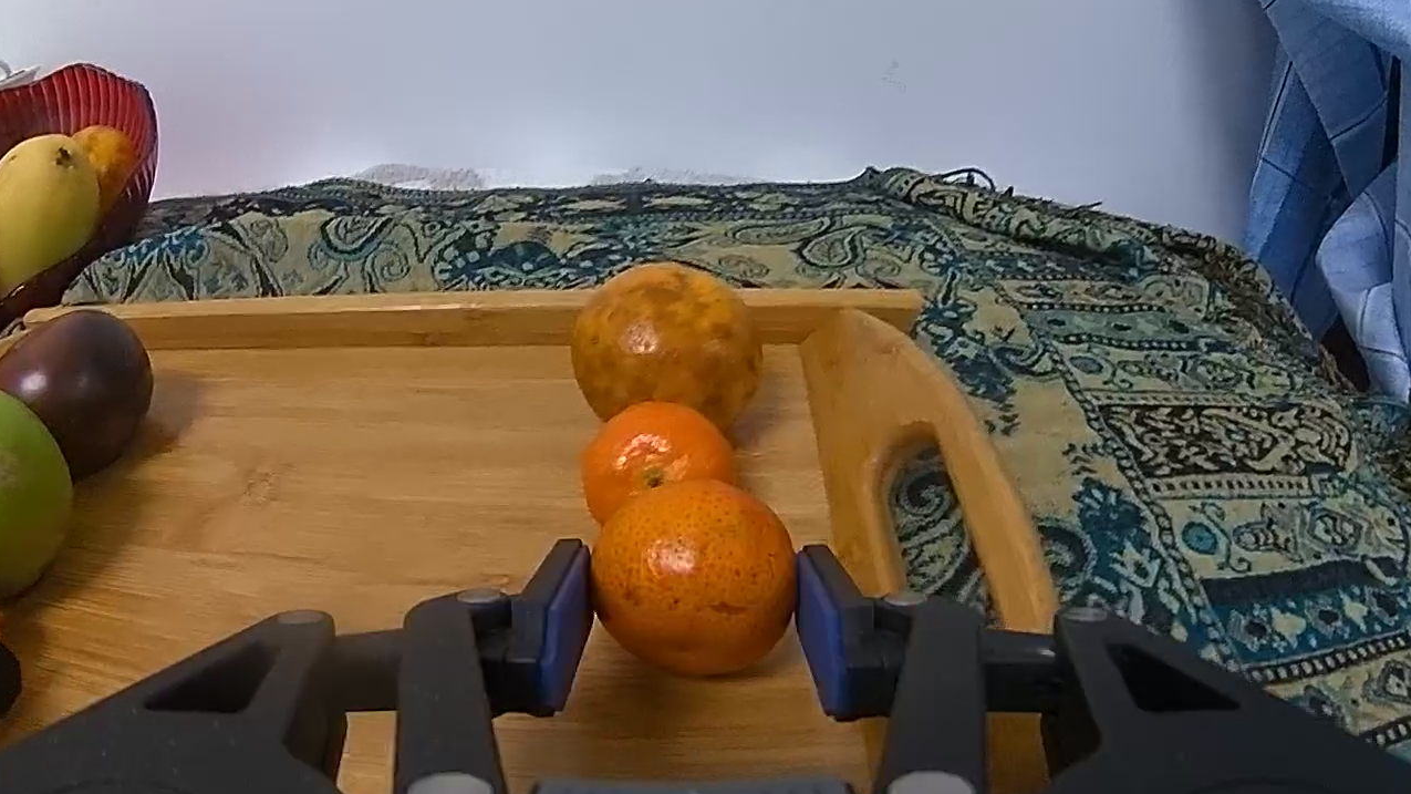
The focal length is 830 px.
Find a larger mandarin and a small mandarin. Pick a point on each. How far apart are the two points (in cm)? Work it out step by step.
Larger mandarin: at (692, 573), depth ≈ 12.5 cm
Small mandarin: at (655, 455), depth ≈ 18.7 cm
Difference across the image ≈ 1.4 cm
Depth difference = 18.7 - 12.5 = 6.2 cm
Straight-line distance = sqrt(difference across the image^2 + depth difference^2) = sqrt(1.4^2 + 6.2^2) = 6.4 cm
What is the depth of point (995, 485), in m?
0.17
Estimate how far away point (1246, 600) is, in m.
0.19
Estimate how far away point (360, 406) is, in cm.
25.3
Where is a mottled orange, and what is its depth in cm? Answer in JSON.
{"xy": [664, 341], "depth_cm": 21.1}
